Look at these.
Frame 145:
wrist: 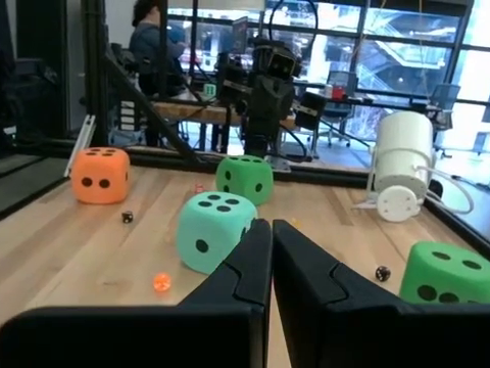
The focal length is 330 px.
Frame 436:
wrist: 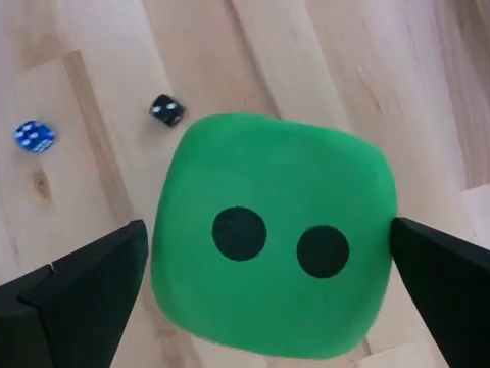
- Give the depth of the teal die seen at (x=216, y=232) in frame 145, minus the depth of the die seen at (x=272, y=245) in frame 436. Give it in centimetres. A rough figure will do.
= 28
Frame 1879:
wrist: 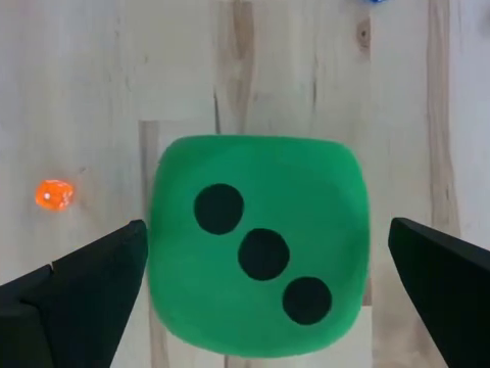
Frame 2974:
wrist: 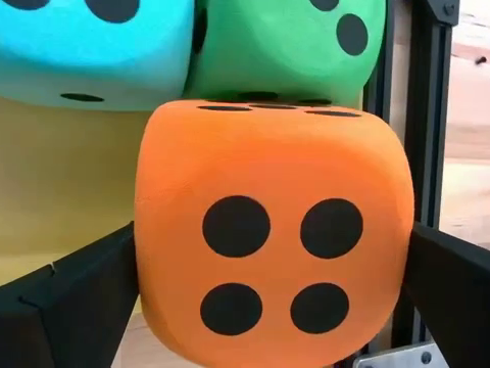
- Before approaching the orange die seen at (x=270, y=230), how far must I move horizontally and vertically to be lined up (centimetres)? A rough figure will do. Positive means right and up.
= [0, 1]
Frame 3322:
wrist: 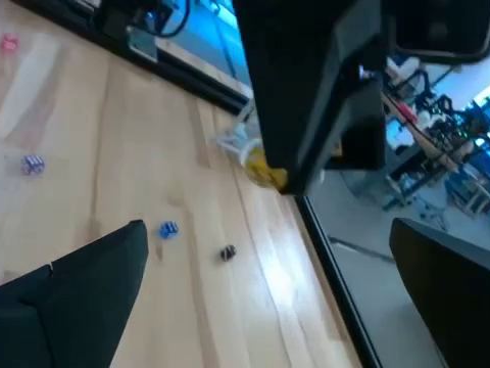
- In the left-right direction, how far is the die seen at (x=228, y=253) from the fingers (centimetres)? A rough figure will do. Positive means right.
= -3
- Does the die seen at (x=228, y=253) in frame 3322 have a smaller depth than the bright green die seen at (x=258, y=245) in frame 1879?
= No
